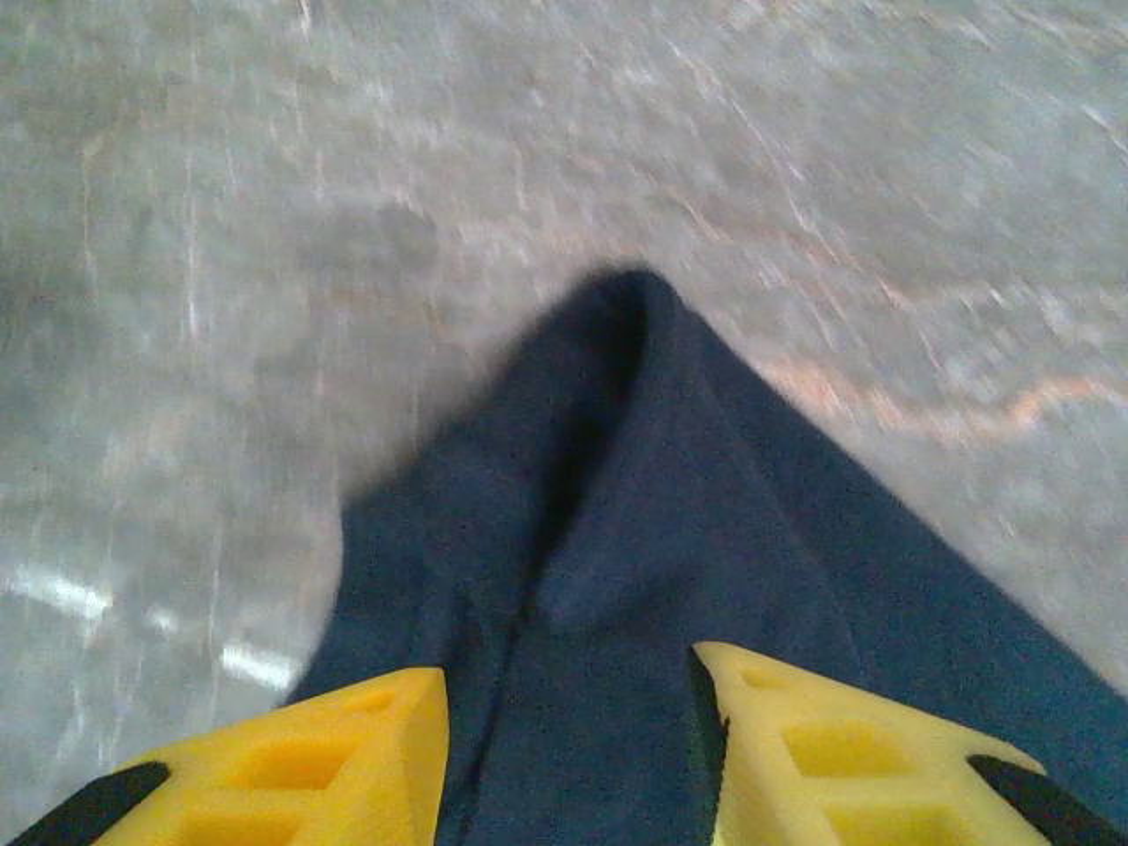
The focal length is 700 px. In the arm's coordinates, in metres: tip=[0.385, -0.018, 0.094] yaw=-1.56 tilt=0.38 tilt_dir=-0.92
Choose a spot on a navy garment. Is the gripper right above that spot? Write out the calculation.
Navy garment: pixel (637, 503)
Where the gripper would land: (472, 507)
Gap right in the picture ≈ 0.040 m
Gap up in the picture ≈ -0.002 m
Picture right, in the arm's axes = (cos(yaw), sin(yaw)) = (cos(-1.56), sin(-1.56)) = (0.011, -1.000)
Picture up, in the arm's axes = (-sin(yaw), cos(yaw)) = (1.000, 0.011)
Move = gap right * picture right + gap up * picture up = 0.040 * (0.011, -1.000) + (-0.002) * (1.000, 0.011) = (-0.002, -0.040) m
Goal = tip + move = (0.385, -0.018) + (-0.002, -0.040) = (0.383, -0.058) m
Distance to move = sqrt((-0.002)^2 + (-0.040)^2) = 0.040 m
Lined up (within 0.02 m)? 0.040 >= 0.02, so no
